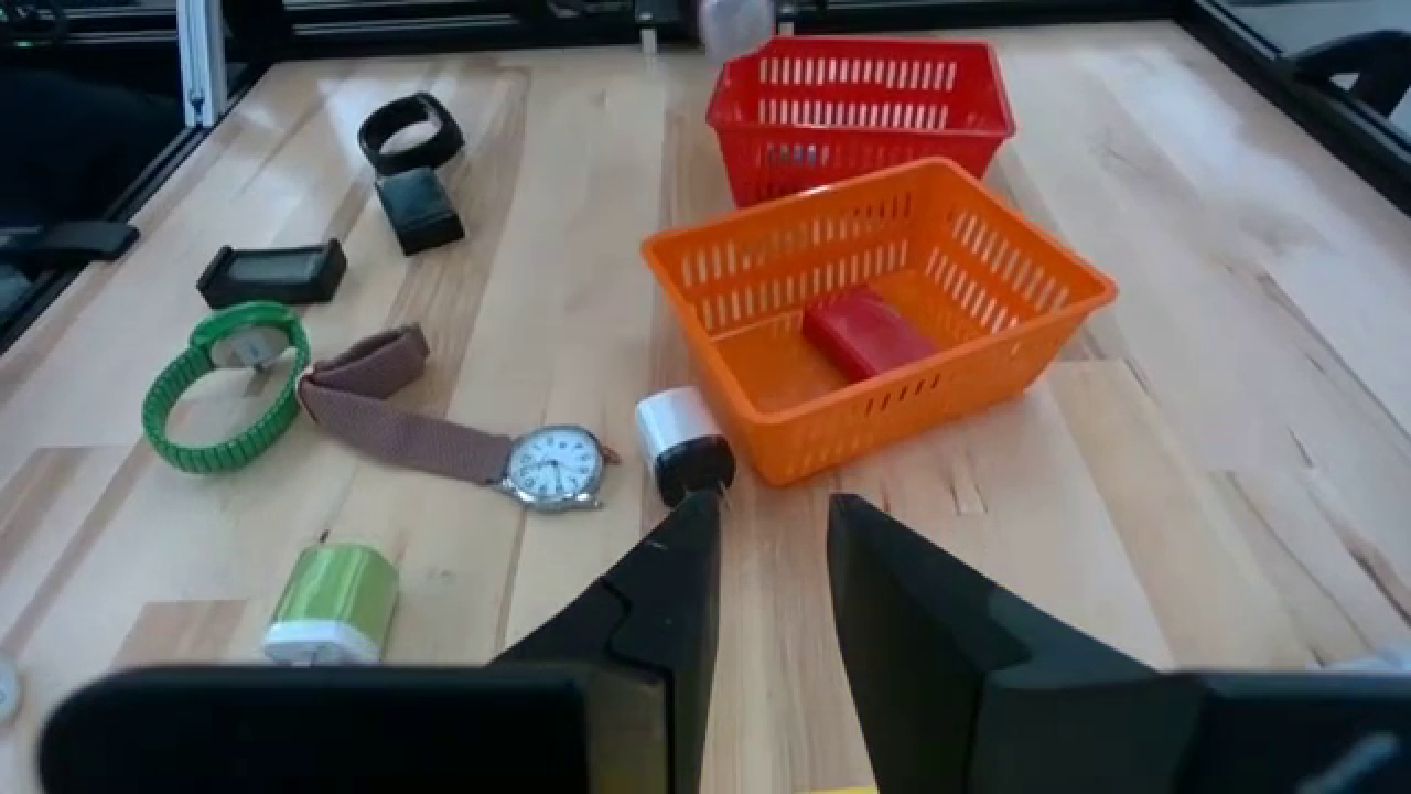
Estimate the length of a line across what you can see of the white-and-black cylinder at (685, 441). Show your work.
True size ~ 2.8 cm
Opposite edges: (646, 456), (718, 429)
Apparent size = sqrt((718 - 646)**2 + (456 - 429)**2) = 77 px
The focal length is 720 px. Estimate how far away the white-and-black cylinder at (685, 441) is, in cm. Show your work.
Distance = focal length * true size / apparent size = 720 * 2.8 / 77 = 26.2 cm
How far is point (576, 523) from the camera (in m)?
0.274
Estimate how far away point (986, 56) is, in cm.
40.4
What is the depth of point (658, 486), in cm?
26.7
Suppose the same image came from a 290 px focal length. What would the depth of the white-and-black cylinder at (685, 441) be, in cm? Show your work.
Distance = focal length * true size / apparent size = 290 * 2.8 / 77 = 10.5 cm
